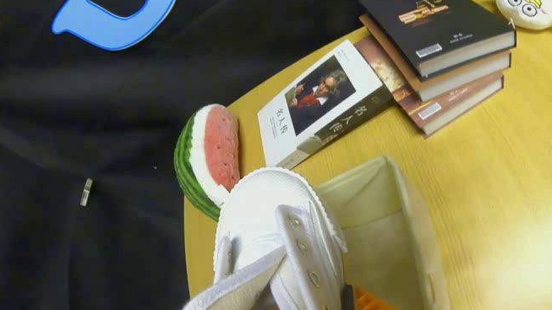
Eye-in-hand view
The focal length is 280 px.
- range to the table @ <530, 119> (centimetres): 27.1
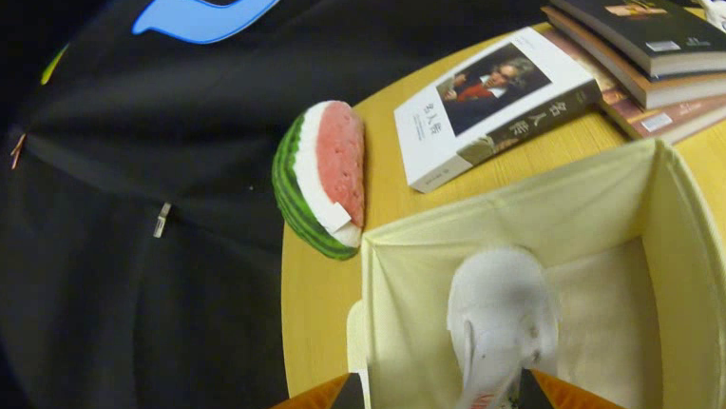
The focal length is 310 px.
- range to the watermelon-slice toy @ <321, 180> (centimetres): 41.0
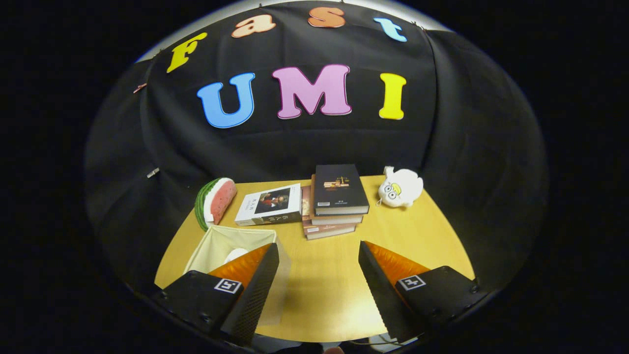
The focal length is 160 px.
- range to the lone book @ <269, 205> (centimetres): 56.1
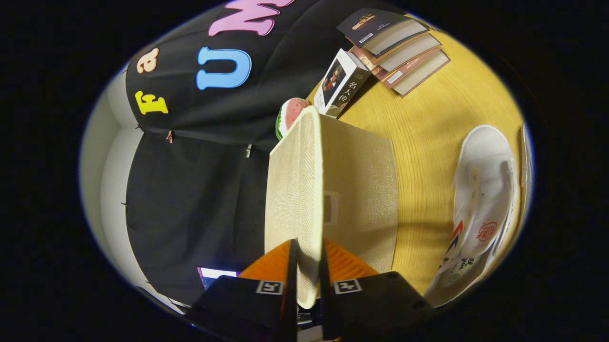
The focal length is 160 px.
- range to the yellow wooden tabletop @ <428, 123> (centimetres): 17.4
